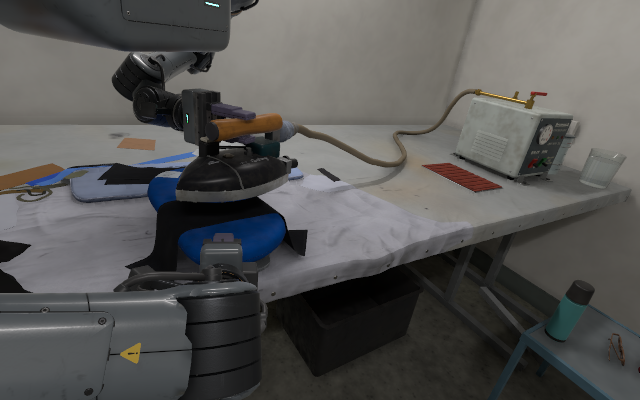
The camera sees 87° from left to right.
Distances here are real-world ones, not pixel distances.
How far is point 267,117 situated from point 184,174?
18.3 centimetres

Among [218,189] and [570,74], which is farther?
[570,74]

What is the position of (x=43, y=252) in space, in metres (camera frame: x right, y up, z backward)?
(-0.490, -0.093, -0.596)

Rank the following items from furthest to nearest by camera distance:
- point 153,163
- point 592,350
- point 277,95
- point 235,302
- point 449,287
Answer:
point 449,287, point 277,95, point 592,350, point 153,163, point 235,302

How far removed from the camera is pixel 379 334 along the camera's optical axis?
1.452 meters

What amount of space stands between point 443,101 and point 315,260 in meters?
1.941

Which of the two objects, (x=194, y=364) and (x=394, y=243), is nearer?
(x=194, y=364)

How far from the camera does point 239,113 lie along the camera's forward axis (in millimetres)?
568

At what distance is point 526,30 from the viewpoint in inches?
70.92

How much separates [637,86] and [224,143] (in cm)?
175.9

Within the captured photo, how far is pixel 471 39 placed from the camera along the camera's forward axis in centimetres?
207.5

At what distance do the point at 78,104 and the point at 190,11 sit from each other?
1.101m

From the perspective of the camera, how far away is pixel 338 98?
1834 mm

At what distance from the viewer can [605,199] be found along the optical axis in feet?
4.457

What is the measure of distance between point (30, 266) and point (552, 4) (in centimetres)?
227.3

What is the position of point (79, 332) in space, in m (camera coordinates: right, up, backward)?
(-0.135, -0.074, -0.189)

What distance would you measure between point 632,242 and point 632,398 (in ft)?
2.845

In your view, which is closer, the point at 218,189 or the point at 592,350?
the point at 218,189

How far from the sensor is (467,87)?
213.5cm

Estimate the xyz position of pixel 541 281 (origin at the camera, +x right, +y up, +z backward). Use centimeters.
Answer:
(123.8, -45.5, -188.0)

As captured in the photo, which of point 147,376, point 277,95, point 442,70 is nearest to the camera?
point 147,376

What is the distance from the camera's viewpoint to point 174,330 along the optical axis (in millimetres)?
216

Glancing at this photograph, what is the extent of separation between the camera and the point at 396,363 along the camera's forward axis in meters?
1.448
